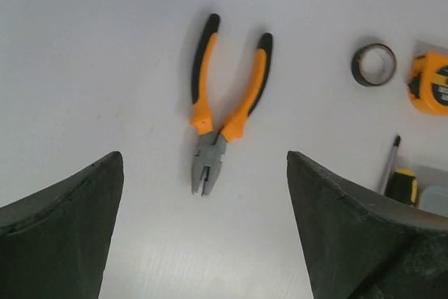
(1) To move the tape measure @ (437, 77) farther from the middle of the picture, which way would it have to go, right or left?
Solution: right
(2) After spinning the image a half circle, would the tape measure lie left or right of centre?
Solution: left
